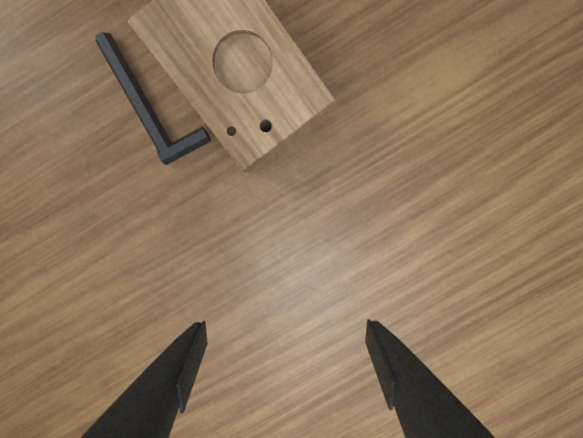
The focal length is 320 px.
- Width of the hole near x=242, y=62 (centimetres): 3
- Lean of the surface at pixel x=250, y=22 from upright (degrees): 90
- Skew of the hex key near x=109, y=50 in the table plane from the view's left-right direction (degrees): 62
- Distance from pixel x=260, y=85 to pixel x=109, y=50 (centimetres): 9
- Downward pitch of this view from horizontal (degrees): 83
